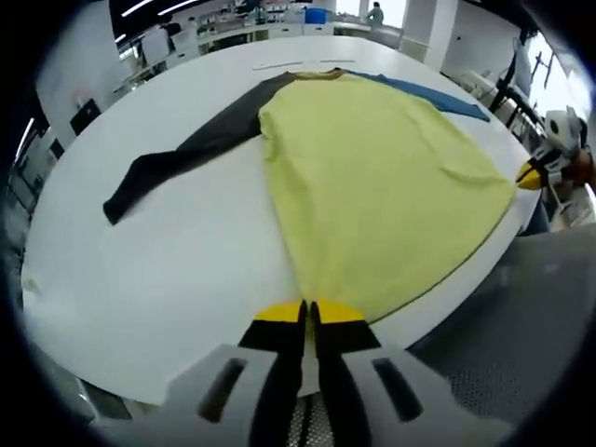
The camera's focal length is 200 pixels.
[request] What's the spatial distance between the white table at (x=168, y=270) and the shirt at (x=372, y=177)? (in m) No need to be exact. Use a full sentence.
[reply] A straight line from the white table at (x=168, y=270) to the shirt at (x=372, y=177) would be 0.22 m long.
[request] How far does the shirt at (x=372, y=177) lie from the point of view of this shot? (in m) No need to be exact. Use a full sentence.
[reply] The shirt at (x=372, y=177) has a depth from the camera of 0.19 m.
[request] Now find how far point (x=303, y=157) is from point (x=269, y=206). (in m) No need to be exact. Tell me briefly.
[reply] Straight-line distance, point (x=269, y=206) to point (x=303, y=157): 0.07 m.
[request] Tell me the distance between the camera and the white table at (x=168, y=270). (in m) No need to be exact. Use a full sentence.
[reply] From where the picture was taken, the white table at (x=168, y=270) is about 0.14 m away.
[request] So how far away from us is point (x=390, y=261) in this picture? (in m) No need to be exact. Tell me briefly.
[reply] Measured from the camera, point (x=390, y=261) is 0.15 m away.
